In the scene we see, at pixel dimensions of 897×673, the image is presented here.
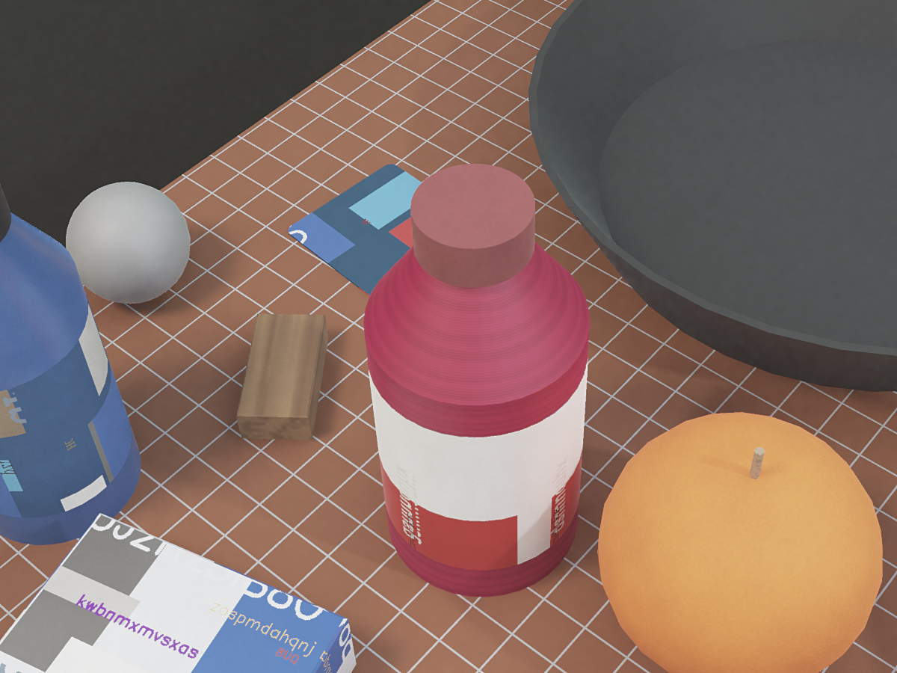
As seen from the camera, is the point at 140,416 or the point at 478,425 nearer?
the point at 478,425

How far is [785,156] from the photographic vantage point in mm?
522

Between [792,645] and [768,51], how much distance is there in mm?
306

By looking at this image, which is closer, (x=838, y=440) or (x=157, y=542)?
(x=157, y=542)

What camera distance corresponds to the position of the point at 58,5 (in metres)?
0.718

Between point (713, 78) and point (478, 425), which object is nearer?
point (478, 425)

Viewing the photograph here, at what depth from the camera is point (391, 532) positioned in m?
0.412

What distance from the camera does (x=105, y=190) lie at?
46.7cm

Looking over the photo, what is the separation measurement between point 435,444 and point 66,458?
0.385 ft

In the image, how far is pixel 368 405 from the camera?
0.453 meters

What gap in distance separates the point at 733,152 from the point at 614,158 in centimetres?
4.6

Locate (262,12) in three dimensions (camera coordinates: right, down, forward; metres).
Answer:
(-0.115, -0.201, 0.842)

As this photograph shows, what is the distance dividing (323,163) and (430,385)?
22.0 cm

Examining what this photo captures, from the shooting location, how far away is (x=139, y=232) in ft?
1.505

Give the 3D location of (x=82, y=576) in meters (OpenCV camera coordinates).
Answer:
(-0.103, 0.067, 0.381)

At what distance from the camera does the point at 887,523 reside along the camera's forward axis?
1.360ft

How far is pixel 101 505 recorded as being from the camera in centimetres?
41.9
